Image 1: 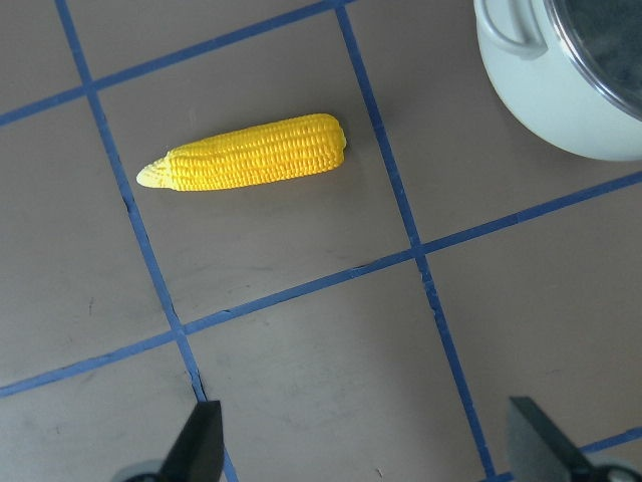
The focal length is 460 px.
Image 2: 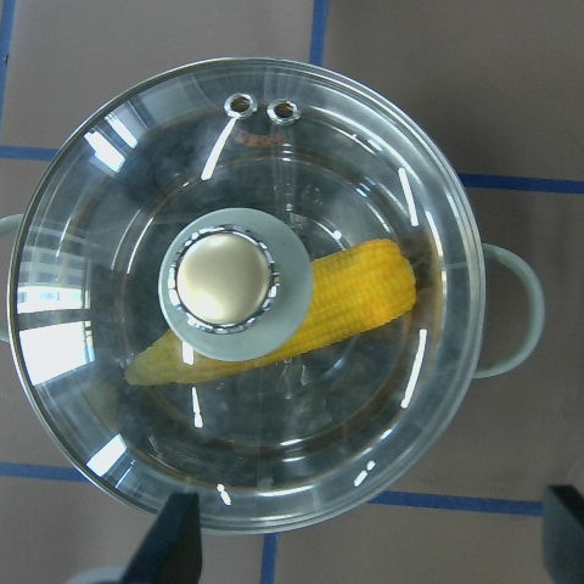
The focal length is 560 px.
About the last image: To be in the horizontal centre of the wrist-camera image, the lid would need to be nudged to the right.
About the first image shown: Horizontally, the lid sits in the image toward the right.
